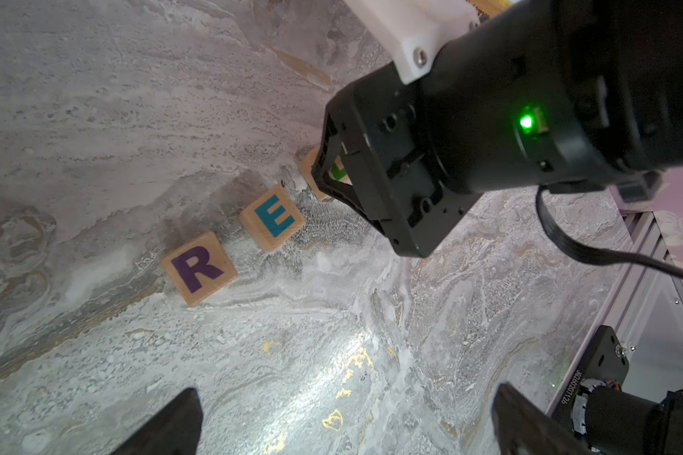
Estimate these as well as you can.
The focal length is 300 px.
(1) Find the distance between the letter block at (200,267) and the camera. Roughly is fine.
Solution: 0.16 m
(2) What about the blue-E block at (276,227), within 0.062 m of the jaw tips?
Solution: no
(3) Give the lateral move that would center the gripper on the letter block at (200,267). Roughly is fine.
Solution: 0.08 m left
